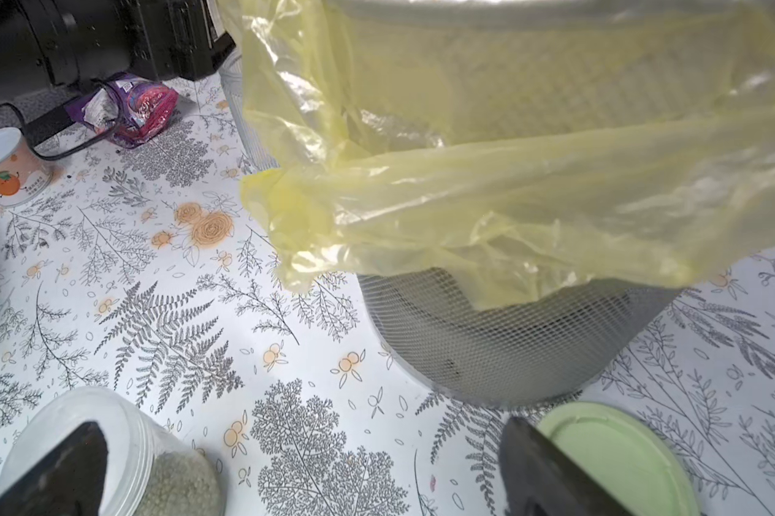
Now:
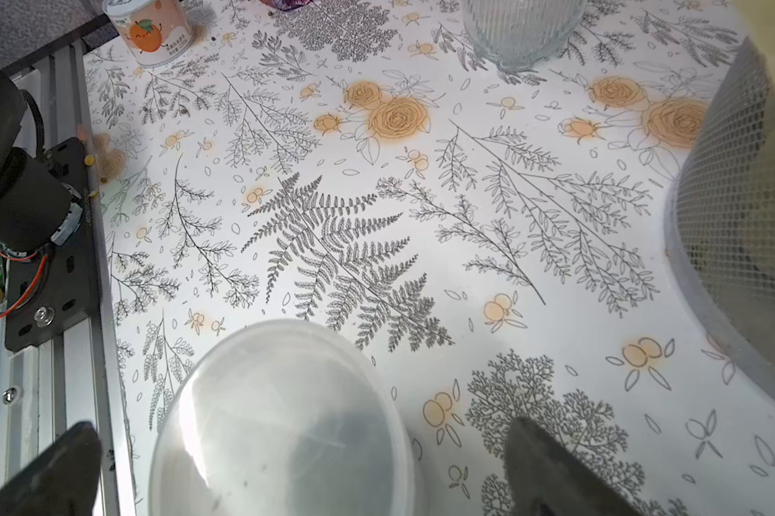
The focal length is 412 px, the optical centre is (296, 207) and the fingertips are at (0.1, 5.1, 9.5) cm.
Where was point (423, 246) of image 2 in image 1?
[227, 321]
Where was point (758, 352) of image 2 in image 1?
[398, 353]
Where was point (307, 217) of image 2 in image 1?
[146, 315]
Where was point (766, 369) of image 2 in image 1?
[402, 360]
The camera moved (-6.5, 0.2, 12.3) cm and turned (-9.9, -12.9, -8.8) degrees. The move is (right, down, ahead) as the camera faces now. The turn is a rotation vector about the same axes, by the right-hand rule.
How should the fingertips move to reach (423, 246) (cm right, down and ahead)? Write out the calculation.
In image 1: (227, 321)
Lens distortion: small
With the camera's turn undone = (227, 321) rotated by (9.9, 12.9, 8.8) degrees = (310, 242)
Parallax in x = 310 − 423 = -113 px
Pixels from centre = 310 − 296 = 14 px
Depth = (focal length × move right − pixels from centre × move ahead) / parallax = (412 × (-6.5) − 14 × 12.3) / (-113) = (-2678 − 172.2) / (-113) = -2850.2 / (-113) = 25.2 cm
Right of the camera ≈ 7.8 cm
Down from the camera ≈ 2.2 cm
From the fingertips = (right, down, depth) − fingertips = (7.8, 2.2, 25.2) − (0.1, 5.1, 9.5) = (7.7, -2.9, 15.7) cm
Is that point where the fingertips would close? no
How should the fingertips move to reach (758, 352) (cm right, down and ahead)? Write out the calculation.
In image 1: (398, 353)
Lens distortion: small
With the camera's turn undone = (398, 353) rotated by (9.9, 12.9, 8.8) degrees = (476, 306)
Parallax in x = 476 − 758 = -282 px
Pixels from centre = 476 − 296 = 180 px
Depth = (focal length × move right − pixels from centre × move ahead) / parallax = (412 × (-6.5) − 180 × 12.3) / (-282) = (-2678 − 2214) / (-282) = -4892 / (-282) = 17.3 cm
Right of the camera ≈ 19.5 cm
Down from the camera ≈ 5.7 cm
From the fingertips = (right, down, depth) − fingertips = (19.5, 5.7, 17.3) − (0.1, 5.1, 9.5) = (19.4, 0.6, 7.8) cm
Is that point where the fingertips would close? no
